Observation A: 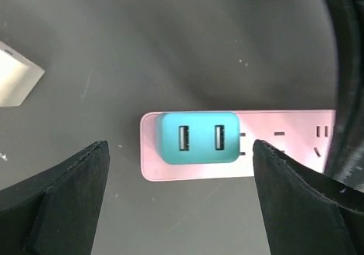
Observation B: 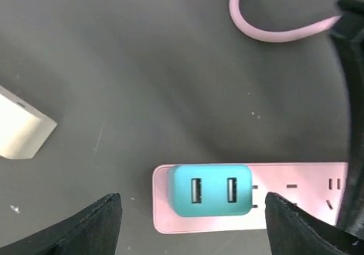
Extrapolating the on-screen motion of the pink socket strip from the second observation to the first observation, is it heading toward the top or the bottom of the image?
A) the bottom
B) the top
B

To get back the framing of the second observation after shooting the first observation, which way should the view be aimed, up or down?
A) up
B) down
A

